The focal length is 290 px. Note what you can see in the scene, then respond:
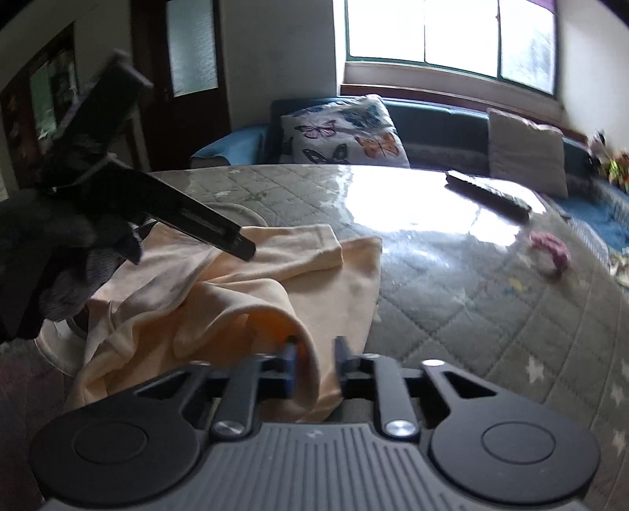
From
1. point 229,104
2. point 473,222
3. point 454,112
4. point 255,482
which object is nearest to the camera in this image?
point 255,482

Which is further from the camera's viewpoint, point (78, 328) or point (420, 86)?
point (420, 86)

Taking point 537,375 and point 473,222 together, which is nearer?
point 537,375

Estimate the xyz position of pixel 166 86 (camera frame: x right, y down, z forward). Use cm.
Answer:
(-127.3, -159.3, 189.3)

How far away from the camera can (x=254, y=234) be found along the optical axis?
29.8 cm

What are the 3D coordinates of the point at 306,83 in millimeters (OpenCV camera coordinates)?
(-50, -1215, 1608)

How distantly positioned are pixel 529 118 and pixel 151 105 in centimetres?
314.4

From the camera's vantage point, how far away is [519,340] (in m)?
0.192

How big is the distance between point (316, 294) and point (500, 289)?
17.8 centimetres

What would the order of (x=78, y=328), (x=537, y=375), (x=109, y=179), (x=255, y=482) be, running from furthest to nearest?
(x=78, y=328) > (x=537, y=375) > (x=109, y=179) > (x=255, y=482)

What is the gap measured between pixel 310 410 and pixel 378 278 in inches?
5.47

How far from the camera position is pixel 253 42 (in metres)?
1.458

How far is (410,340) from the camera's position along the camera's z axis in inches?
8.03

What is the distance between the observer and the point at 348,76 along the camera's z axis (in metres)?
1.993

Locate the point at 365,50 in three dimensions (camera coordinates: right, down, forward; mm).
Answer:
(433, -1877, 1921)

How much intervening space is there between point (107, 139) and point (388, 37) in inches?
103.90

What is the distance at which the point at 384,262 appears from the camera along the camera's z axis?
28.1cm

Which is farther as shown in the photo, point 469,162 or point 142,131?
point 142,131

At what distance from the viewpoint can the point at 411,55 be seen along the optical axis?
6.132ft

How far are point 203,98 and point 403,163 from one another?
1623mm

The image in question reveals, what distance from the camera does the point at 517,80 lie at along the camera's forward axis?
169.7cm

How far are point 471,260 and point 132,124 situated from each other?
8.578 feet

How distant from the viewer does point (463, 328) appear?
20.9 centimetres
